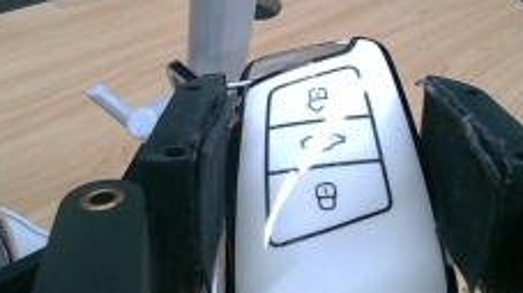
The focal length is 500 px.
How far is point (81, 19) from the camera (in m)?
0.400
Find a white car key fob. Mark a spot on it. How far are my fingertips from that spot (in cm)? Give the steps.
Where the fingertips would meet: pixel (321, 116), depth ≈ 11.2 cm
White car key fob: pixel (339, 289), depth ≈ 8.1 cm
Forward = object depth − fingertip depth = 8.1 − 11.2 = -3.1 cm
Right of the fingertips ≈ 0.0 cm
Down from the fingertips ≈ 2.6 cm
Total distance = √(forward² + right² + down²) = √((-3.1)² + 0.0² + 2.6²) = 4.0 cm
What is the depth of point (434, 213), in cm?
8.9
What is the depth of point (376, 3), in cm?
47.8
